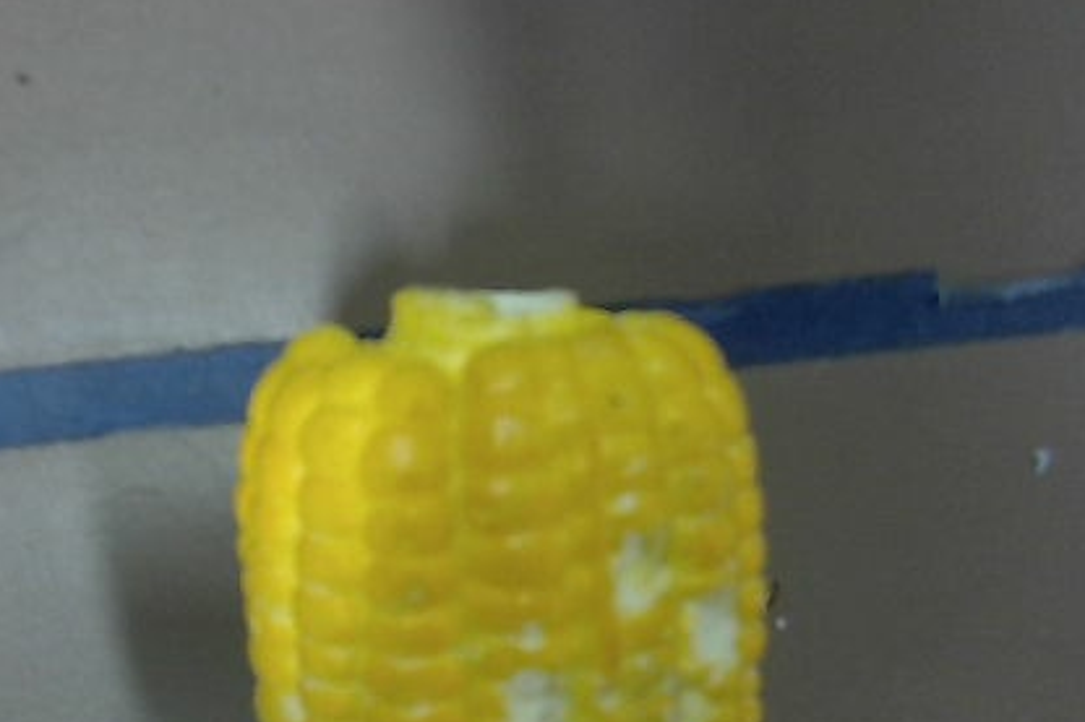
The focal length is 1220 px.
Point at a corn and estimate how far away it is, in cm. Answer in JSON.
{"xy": [496, 499], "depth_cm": 10.2}
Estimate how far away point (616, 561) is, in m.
0.10
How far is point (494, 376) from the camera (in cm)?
10.4
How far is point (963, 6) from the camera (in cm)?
14.5
